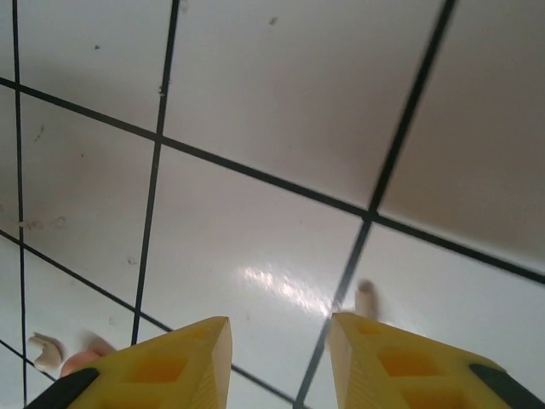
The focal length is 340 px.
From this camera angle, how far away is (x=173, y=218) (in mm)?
162

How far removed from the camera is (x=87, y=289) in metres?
0.202

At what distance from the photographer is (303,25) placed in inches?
4.63

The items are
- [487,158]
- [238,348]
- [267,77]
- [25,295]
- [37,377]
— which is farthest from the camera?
[37,377]

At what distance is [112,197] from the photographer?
175 millimetres

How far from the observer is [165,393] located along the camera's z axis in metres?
0.056

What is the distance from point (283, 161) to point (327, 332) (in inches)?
2.95

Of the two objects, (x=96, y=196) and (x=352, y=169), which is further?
(x=96, y=196)

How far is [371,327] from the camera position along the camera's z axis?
7.9 centimetres

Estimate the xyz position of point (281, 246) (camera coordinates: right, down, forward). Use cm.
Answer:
(0.4, 1.6, 14.2)

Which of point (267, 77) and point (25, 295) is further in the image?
point (25, 295)

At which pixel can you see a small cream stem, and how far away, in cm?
(366,297), 13.3 cm

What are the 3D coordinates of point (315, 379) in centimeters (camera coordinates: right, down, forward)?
(2.0, 7.8, 15.2)

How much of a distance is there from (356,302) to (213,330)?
0.074 m

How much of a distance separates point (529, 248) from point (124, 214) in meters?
0.173

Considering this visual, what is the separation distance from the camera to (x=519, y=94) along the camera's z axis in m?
0.098

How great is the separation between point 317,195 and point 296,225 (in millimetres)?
15

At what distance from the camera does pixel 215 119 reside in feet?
0.461
